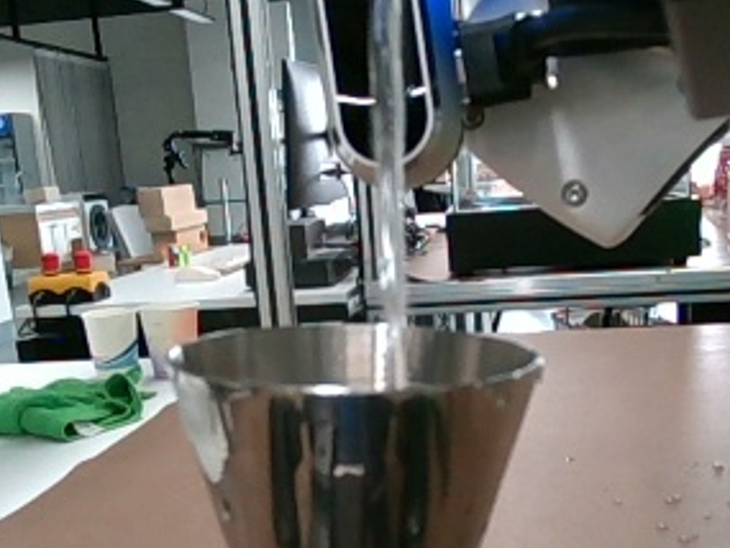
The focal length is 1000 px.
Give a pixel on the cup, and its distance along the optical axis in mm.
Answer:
[354,498], 100 mm

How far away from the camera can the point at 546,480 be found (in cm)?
69.8

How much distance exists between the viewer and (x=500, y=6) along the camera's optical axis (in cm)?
22.5

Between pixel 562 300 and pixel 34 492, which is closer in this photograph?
pixel 34 492

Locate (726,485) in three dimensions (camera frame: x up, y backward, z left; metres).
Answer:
(-0.144, -0.655, -0.248)

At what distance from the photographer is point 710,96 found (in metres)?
0.170

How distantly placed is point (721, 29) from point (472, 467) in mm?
87

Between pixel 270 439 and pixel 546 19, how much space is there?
141mm

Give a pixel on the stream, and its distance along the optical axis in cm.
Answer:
(395, 172), 18.5 cm

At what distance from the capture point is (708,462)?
0.707m

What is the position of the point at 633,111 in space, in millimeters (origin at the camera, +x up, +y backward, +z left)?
(36, -225, -61)

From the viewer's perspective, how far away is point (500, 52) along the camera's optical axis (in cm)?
21.9

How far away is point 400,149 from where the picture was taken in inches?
7.35

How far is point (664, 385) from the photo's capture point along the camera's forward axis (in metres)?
0.946

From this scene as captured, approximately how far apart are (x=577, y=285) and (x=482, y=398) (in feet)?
5.771

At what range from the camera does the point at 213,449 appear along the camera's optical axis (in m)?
0.106

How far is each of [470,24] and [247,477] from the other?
0.145m

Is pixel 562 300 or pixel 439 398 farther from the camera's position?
pixel 562 300
